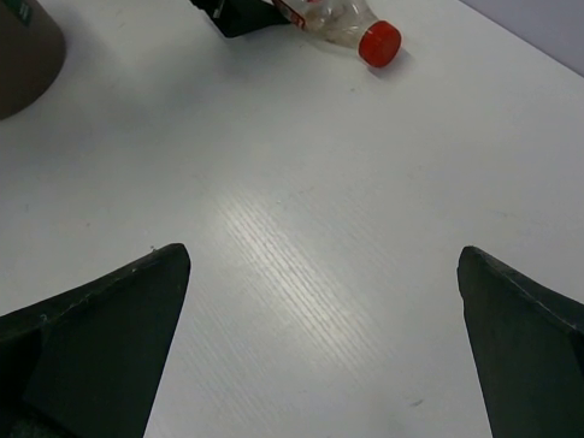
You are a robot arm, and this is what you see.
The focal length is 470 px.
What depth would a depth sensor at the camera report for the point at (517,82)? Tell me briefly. 0.402 m, roughly.
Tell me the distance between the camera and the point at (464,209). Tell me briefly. Looks like 0.371 m.
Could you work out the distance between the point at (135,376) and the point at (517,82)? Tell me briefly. Approximately 0.404 m.
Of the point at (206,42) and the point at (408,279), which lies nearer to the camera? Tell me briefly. The point at (408,279), by the look of it.
